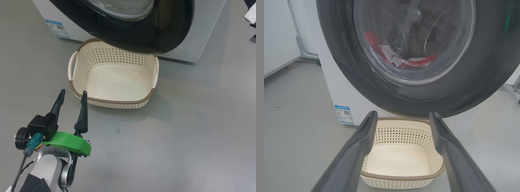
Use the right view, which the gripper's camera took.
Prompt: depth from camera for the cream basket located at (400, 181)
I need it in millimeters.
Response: 304

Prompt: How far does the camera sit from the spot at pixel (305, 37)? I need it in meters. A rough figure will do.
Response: 1.00

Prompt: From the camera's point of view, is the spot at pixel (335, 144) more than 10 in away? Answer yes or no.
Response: Yes.

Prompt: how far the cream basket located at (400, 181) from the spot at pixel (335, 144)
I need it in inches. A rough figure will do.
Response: 12

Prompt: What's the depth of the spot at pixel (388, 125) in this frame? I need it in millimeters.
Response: 472

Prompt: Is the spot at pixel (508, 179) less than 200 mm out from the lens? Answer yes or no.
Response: No.

